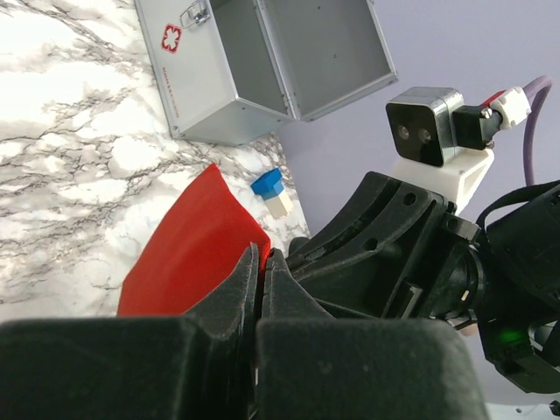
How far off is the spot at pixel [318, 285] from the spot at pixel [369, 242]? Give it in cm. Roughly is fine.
4cm
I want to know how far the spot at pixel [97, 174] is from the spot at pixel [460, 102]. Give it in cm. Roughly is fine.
34cm
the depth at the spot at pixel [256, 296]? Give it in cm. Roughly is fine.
10cm
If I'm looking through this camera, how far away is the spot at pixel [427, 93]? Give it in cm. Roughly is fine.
20cm
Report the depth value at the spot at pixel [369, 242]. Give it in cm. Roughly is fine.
19cm
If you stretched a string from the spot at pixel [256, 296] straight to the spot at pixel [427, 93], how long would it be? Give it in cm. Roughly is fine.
17cm
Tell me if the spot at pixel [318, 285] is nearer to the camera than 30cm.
Yep
